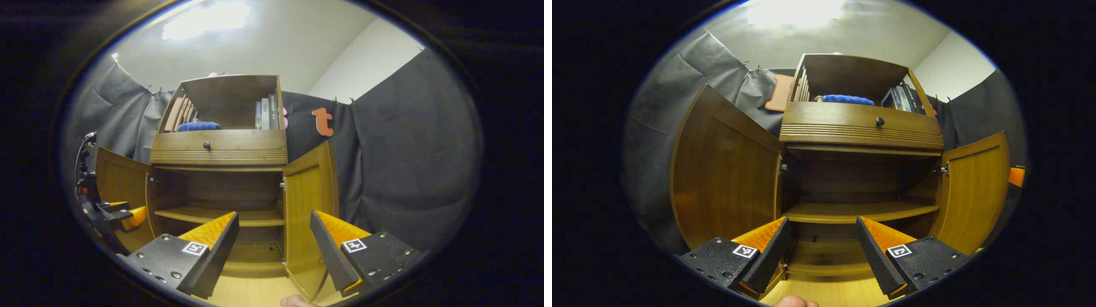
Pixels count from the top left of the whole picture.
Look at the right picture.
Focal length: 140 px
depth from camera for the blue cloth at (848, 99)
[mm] 394 millimeters
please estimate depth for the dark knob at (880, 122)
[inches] 13.1 inches
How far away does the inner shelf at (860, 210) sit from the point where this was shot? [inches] 16.3 inches
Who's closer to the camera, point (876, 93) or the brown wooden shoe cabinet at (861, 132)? The brown wooden shoe cabinet at (861, 132)
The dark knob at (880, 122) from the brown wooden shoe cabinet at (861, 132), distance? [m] 0.062 meters
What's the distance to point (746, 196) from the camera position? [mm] 204 millimeters
